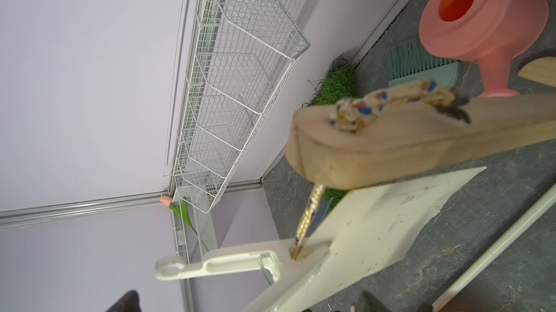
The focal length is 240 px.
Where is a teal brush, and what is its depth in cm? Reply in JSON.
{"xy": [412, 65], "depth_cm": 46.4}
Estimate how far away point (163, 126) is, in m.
0.597
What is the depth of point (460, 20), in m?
0.302
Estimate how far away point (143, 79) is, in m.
0.461
